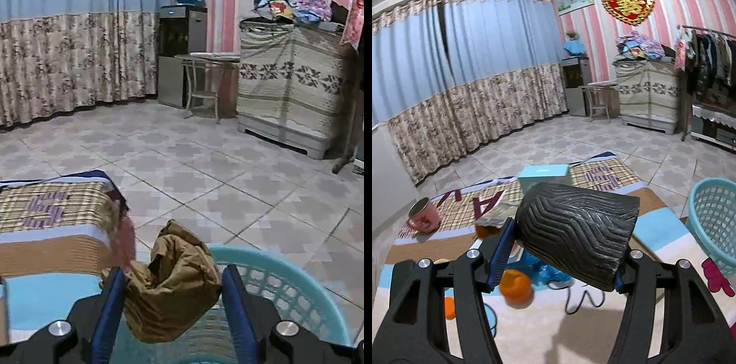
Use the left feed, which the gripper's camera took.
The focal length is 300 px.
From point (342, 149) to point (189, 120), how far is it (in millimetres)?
1279

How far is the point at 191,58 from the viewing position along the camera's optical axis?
2424 mm

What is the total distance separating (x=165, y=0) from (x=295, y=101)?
1867 millimetres

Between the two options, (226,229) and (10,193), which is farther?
(226,229)

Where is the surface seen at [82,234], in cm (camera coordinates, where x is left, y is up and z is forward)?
(13.7, -7.1, 39.1)

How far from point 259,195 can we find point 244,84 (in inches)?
40.44

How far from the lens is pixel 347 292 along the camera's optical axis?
0.89m

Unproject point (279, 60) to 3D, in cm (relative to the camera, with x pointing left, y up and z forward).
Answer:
(-66.2, 82.2, 181.5)

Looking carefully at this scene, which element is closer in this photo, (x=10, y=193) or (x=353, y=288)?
(x=10, y=193)

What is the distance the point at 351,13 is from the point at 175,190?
1.47 meters

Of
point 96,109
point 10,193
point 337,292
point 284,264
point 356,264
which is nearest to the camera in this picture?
point 284,264

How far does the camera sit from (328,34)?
150.5 cm

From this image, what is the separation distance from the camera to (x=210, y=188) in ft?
4.95

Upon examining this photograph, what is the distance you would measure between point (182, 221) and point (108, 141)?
3.411 feet

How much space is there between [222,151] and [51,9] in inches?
75.65

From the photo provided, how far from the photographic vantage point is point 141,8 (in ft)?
8.66

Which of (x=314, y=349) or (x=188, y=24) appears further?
(x=188, y=24)

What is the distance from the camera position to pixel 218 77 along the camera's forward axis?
103.62 inches

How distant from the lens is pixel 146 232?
1171mm

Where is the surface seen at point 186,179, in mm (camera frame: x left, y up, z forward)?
(-21, 16, 1584)

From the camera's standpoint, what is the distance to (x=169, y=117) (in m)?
2.56

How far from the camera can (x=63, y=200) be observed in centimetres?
46.7

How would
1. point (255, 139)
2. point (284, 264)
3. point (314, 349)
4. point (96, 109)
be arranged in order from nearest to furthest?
point (314, 349) < point (284, 264) < point (255, 139) < point (96, 109)
